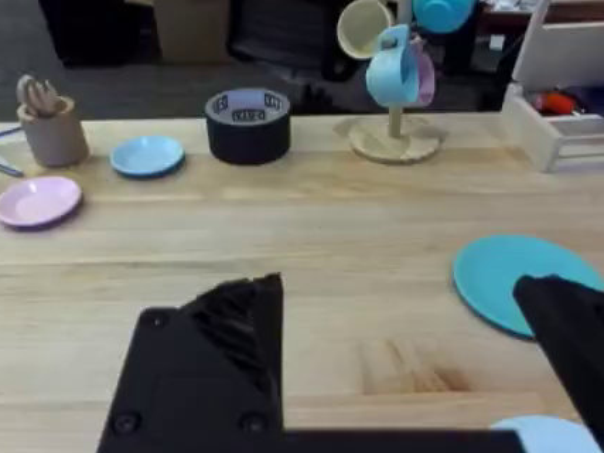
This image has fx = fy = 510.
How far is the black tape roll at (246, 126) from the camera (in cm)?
55.3
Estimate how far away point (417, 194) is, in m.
0.516
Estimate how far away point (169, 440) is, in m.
0.098
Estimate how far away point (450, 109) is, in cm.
199.8
